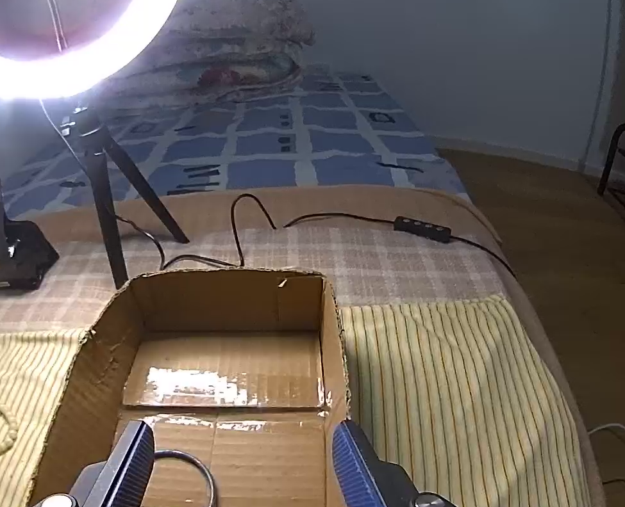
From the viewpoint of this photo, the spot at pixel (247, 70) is 0.98 m away.
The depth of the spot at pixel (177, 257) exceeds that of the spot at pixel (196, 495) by 0.21 m.
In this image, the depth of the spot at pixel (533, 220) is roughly 1.20 m.
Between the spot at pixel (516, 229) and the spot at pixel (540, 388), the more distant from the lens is the spot at pixel (516, 229).
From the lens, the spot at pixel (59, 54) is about 0.27 m away.
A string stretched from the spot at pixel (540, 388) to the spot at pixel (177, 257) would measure 0.38 m.
